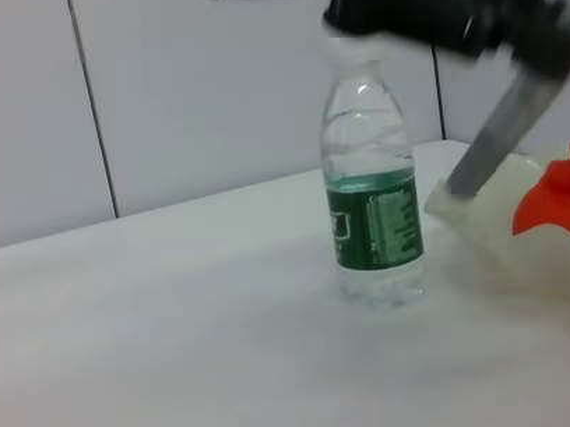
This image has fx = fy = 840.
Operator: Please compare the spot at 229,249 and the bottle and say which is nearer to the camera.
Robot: the bottle
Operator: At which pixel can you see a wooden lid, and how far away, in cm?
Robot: not in frame
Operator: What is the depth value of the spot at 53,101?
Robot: about 86.1cm
